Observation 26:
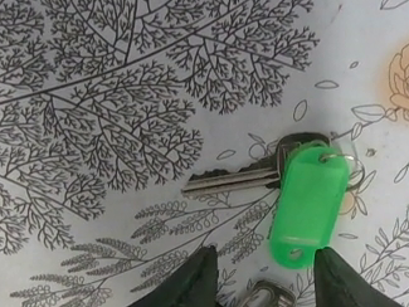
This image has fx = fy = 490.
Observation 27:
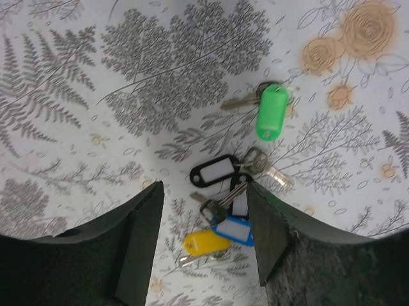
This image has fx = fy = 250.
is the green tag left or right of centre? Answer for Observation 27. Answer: right
